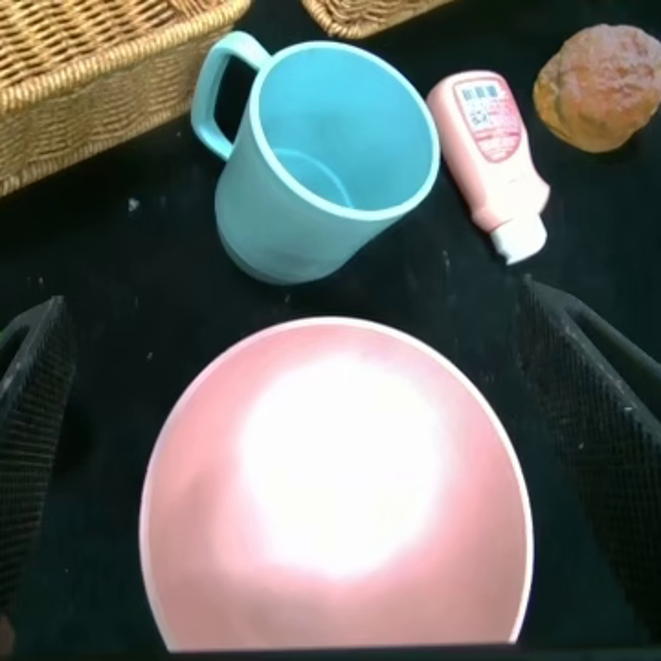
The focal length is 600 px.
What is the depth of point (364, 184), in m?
0.29
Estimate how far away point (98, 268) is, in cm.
28.6
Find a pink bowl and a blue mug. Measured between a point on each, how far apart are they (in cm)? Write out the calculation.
Pink bowl: pixel (338, 520), depth ≈ 27.3 cm
Blue mug: pixel (331, 156), depth ≈ 29.7 cm
Gap across the image ≈ 17.4 cm
Depth gap = 29.7 − 27.3 = 2.4 cm
Total distance = √(gap across the image² + depth gap²) = √(17.4² + 2.4²) = 17.6 cm
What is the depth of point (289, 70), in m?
0.24
